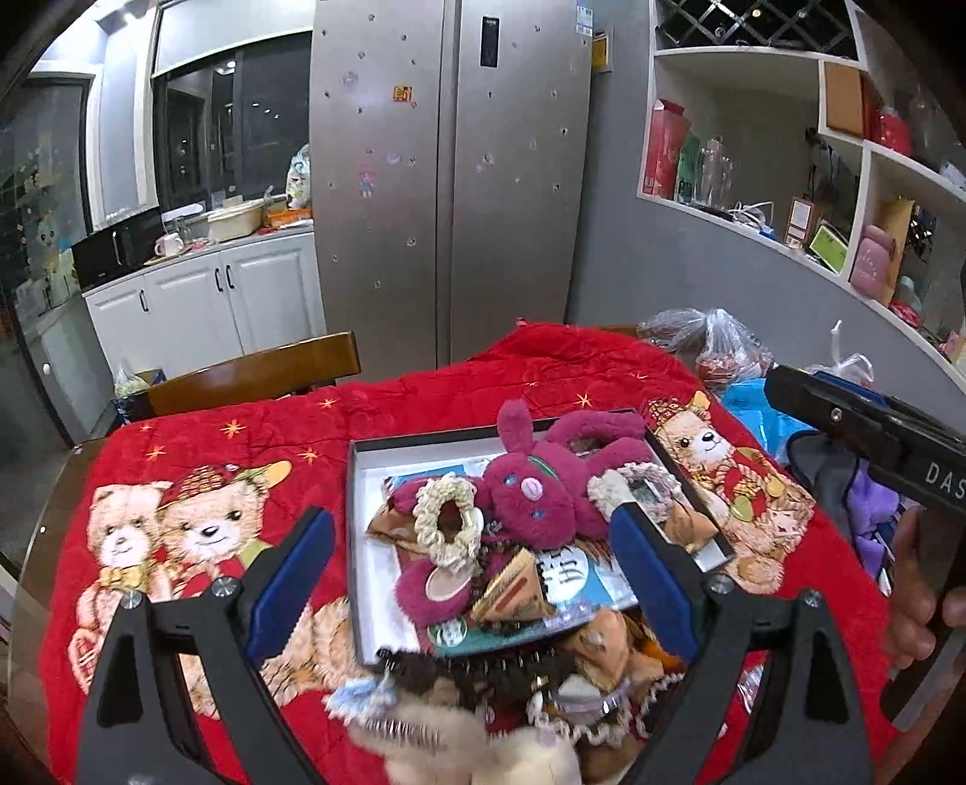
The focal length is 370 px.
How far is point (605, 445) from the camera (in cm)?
38.6
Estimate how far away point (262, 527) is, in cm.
29.7
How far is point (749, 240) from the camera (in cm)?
61.8
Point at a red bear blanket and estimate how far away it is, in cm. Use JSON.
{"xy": [186, 497], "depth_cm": 30.7}
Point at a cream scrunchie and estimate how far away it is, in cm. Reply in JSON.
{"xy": [454, 554], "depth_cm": 24.0}
